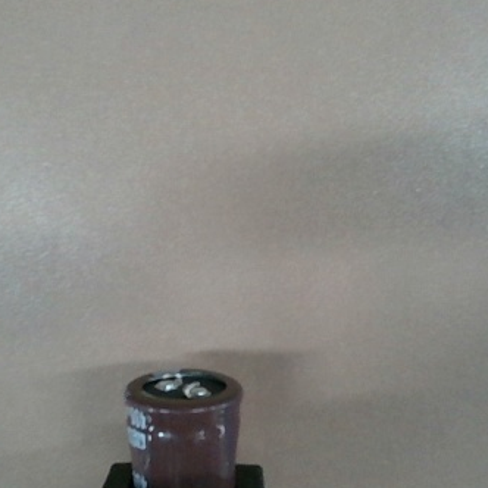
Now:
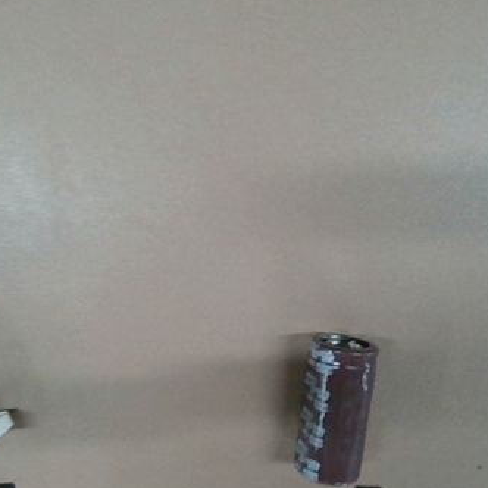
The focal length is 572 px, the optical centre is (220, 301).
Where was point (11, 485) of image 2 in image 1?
on the gripper
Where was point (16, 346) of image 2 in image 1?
out of view
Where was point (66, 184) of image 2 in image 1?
out of view
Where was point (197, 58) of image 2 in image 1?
out of view
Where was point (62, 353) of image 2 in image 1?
out of view
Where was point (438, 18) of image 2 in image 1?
out of view
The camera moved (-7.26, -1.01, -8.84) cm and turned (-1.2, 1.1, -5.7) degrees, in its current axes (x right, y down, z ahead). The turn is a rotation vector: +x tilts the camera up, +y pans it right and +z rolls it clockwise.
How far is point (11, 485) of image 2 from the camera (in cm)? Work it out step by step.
Same point in image 1: it moves with the camera, so can't triangulate
Depth by eye ≈ 15.0 cm
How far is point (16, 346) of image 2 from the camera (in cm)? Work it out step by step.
Same point in image 1: out of view, so can't triangulate
Depth by eye ≈ 27.1 cm
